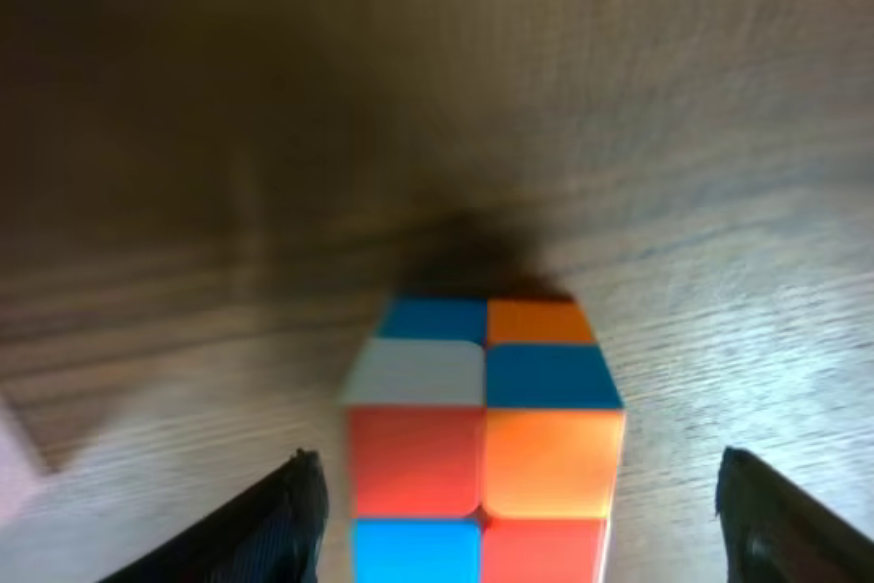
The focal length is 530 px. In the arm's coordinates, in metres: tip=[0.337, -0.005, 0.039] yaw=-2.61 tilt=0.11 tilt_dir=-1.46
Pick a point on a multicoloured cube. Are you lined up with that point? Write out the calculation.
Multicoloured cube: at (483, 402)
Going straight down, the gripper lands at: (507, 482)
Error right in the image ≈ -0.004 m
Error up in the image ≈ 0.016 m
Image right, in the arm's axes = (cos(yaw), sin(yaw)) = (cos(-2.61), sin(-2.61)) = (-0.862, -0.507)
Image up, in the arm's axes = (-sin(yaw), cos(yaw)) = (0.507, -0.862)
Move = error right × image right + error up × image up = -0.004 × (-0.862, -0.507) + 0.016 × (0.507, -0.862) = (0.012, -0.012) m
Target = tip + move = (0.337, -0.005) + (0.012, -0.012) = (0.349, -0.017) m
Distance to move = √(0.012² + (-0.012)²) = 0.017 m
Lined up (within 0.02 m)? 0.017 < 0.02, so yes
